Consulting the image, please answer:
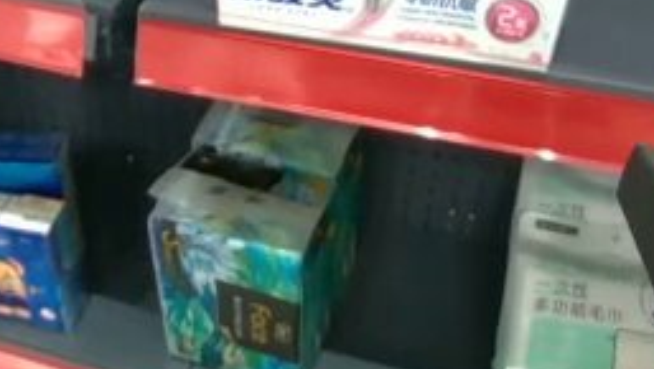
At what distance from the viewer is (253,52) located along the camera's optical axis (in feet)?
1.510

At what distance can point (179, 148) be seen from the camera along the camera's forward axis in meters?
0.824

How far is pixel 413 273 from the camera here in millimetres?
824

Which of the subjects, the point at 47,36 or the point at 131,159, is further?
the point at 131,159

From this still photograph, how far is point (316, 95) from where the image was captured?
1.507ft

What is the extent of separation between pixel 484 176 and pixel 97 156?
0.388 metres

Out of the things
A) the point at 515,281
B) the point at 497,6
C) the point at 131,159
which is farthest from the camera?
the point at 131,159

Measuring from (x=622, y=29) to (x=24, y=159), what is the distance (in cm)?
47.9

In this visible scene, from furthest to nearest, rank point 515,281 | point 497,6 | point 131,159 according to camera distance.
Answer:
point 131,159
point 515,281
point 497,6

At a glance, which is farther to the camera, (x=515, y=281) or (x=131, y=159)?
(x=131, y=159)

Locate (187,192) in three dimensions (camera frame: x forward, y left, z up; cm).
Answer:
(61.9, 10.6, -0.6)

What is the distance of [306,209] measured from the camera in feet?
2.063

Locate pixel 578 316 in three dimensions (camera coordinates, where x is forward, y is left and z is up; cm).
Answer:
(69.4, -20.1, -10.8)

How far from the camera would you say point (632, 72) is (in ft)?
1.459

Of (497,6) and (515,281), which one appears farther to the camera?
(515,281)

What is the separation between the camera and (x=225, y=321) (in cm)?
67.0

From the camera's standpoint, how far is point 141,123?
0.814m

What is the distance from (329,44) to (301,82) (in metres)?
0.025

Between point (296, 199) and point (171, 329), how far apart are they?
16.7cm

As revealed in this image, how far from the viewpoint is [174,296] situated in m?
0.669

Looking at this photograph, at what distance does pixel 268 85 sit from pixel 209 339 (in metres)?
0.301

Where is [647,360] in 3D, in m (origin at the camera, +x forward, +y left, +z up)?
(0.679, -0.250, -0.139)

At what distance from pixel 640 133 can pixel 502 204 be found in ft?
1.313
